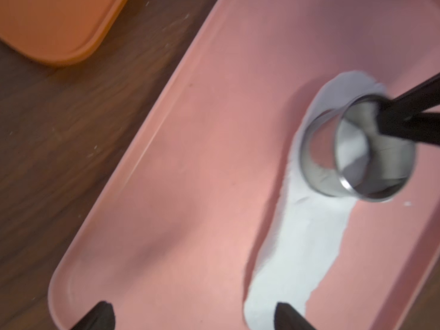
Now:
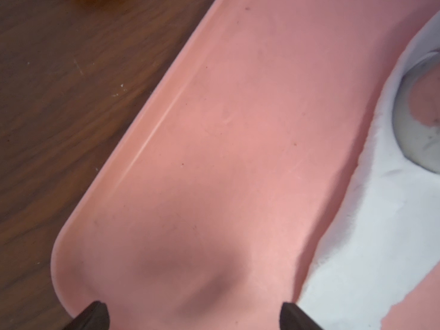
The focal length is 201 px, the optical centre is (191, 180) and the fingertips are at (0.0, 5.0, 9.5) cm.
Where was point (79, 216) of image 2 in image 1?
[71, 254]
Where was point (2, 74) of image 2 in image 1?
out of view
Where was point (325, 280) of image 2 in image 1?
[262, 281]
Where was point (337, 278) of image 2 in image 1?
[271, 278]
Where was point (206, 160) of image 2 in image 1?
[169, 201]
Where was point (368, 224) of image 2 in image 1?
[287, 238]
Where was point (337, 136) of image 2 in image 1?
[263, 176]
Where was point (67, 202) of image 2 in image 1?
[55, 246]
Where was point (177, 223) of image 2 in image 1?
[149, 252]
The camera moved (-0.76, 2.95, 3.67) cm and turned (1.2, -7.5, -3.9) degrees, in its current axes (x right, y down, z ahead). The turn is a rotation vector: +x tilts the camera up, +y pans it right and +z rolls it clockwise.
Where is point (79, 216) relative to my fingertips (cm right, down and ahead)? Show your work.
Match in image 1: (71, 254)
Lens distortion: small, but non-square pixels can throw off triangulation
Estimated depth ~ 12.0 cm
Right of the camera = (x - centre x) * depth / focal length = (79 - 191) * 12.0 / 201 = -6.7 cm
Down from the camera = (y - centre y) * depth / focal length = (216 - 180) * 12.0 / 201 = 2.1 cm
From the fingertips = (right, down, depth) - fingertips = (-6.7, 2.1, 12.0) - (0.0, 5.0, 9.5) = (-6.7, -2.9, 2.5) cm
Between the fingers? no
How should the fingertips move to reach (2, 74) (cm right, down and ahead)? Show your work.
Match in image 1: out of view, so can't triangulate
Estimated depth ~ 11.9 cm
Right of the camera ~ -11.2 cm
Down from the camera ~ -5.9 cm
From the fingertips = (right, down, depth) - fingertips = (-11.2, -5.9, 11.9) - (0.0, 5.0, 9.5) = (-11.2, -10.9, 2.4) cm
Between the fingers? no
